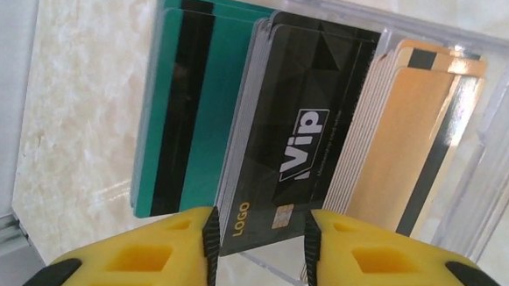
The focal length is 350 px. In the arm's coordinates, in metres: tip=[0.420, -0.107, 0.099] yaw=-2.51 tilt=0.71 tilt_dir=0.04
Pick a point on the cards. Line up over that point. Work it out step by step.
Cards: at (292, 132)
Going straight down, the gripper lands at: (342, 175)
Gap right in the image ~ -0.009 m
Gap up in the image ~ 0.019 m
Image right, in the arm's axes = (cos(yaw), sin(yaw)) = (cos(-2.51), sin(-2.51)) = (-0.807, -0.590)
Image up, in the arm's axes = (-sin(yaw), cos(yaw)) = (0.590, -0.807)
Move = gap right * image right + gap up * image up = -0.009 * (-0.807, -0.590) + 0.019 * (0.590, -0.807) = (0.018, -0.010) m
Target = tip + move = (0.420, -0.107) + (0.018, -0.010) = (0.438, -0.117) m
Length of the move = sqrt(0.018**2 + (-0.010)**2) = 0.021 m
Lined up to begin with (within 0.02 m)? 0.021 >= 0.02, so no
